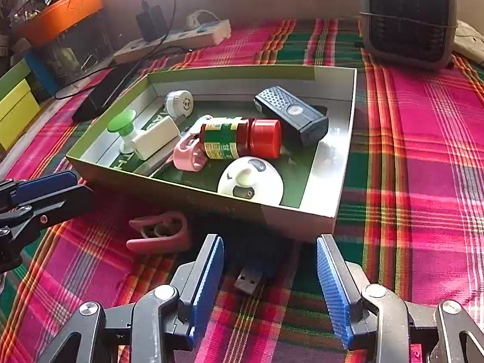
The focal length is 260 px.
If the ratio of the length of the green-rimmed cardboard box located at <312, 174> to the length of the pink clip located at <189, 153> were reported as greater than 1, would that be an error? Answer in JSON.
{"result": "no"}

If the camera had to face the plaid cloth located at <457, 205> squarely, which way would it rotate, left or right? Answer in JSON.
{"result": "right"}

